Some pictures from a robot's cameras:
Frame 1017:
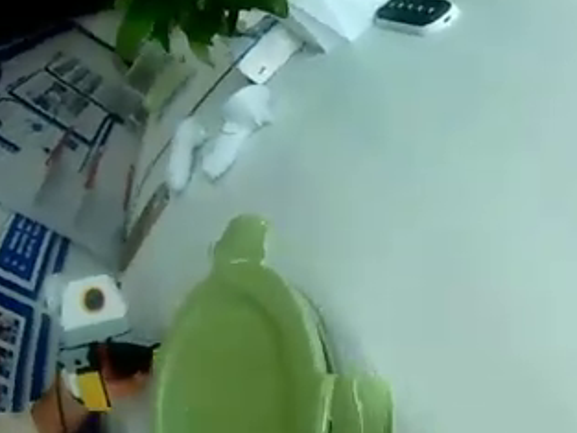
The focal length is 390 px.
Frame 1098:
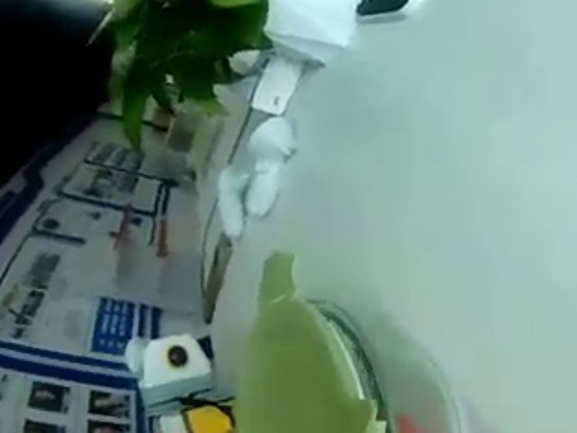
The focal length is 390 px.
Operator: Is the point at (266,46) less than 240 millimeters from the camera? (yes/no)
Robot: no
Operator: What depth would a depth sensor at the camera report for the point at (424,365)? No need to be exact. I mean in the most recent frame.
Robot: 205 millimeters
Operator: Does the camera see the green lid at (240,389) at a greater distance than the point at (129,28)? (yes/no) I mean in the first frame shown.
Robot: no
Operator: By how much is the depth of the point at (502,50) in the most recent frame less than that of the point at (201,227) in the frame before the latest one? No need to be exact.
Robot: 265 millimeters
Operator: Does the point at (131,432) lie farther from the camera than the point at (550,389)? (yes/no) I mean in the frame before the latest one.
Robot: yes
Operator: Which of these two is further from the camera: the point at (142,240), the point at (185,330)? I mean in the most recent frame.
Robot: the point at (142,240)
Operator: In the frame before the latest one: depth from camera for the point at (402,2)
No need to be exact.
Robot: 384 millimeters
